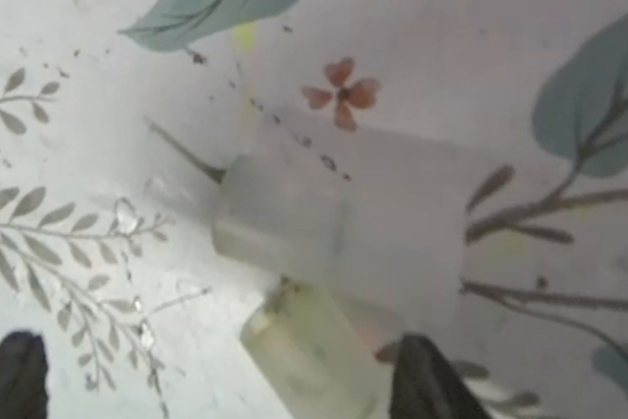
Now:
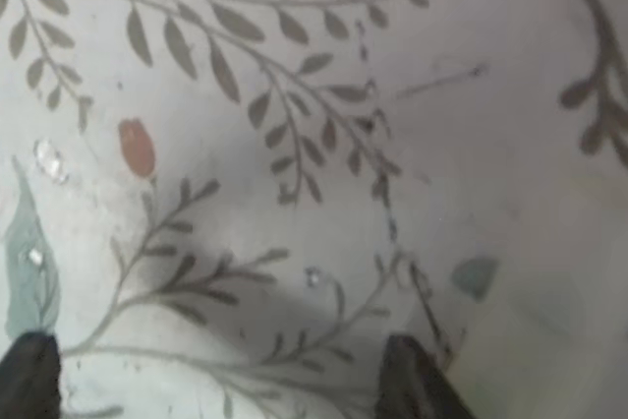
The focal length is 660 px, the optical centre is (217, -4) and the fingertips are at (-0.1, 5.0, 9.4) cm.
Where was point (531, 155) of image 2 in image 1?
[249, 355]
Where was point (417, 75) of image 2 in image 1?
[166, 293]
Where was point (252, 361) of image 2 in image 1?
out of view
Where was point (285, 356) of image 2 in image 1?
out of view
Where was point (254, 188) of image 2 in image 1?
[68, 377]
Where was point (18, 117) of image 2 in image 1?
out of view
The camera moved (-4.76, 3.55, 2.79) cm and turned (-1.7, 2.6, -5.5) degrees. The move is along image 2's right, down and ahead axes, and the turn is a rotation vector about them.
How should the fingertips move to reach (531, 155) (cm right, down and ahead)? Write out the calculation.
In image 1: (249, 355)
Lens distortion: small
Without the rotation = (249, 355) rotated by (1.7, -2.6, 5.5) degrees = (186, 330)
Parallax in x = 186 − 531 = -345 px
Pixels from centre = 186 − 217 = -31 px
Depth = (focal length × move right − pixels from centre × move ahead) ÷ parallax = (660 × (-4.76) − (-31) × 2.79) ÷ (-345) = (-3141.6 − (-86.49)) ÷ (-345) = -3055.11 ÷ (-345) = 8.9 cm
Right of the camera = (x − centre x) × depth ÷ focal length = (531 − 217) × 8.9 ÷ 660 = 4.2 cm
Down from the camera = (y − centre y) × depth ÷ focal length = (155 − (-4)) × 8.9 ÷ 660 = 2.1 cm
Offset = (right, down, depth) − fingertips = (4.2, 2.1, 8.9) − (-0.1, 5.0, 9.4) = (4.3, -2.9, -0.5) cm
Between the fingers? no
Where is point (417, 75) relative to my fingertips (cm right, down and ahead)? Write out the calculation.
In image 1: (166, 293)
Lens distortion: small
Without the rotation = (166, 293) rotated by (1.7, -2.6, 5.5) degrees = (109, 264)
Parallax in x = 109 − 417 = -308 px
Pixels from centre = 109 − 217 = -108 px
Depth = (focal length × move right − pixels from centre × move ahead) ÷ parallax = (660 × (-4.76) − (-108) × 2.79) ÷ (-308) = (-3141.6 − (-301.32)) ÷ (-308) = -2840.28 ÷ (-308) = 9.2 cm
Right of the camera = (x − centre x) × depth ÷ focal length = (417 − 217) × 9.2 ÷ 660 = 2.8 cm
Down from the camera = (y − centre y) × depth ÷ focal length = (75 − (-4)) × 9.2 ÷ 660 = 1.1 cm
Offset = (right, down, depth) − fingertips = (2.8, 1.1, 9.2) − (-0.1, 5.0, 9.4) = (2.9, -3.9, -0.2) cm
Between the fingers? no
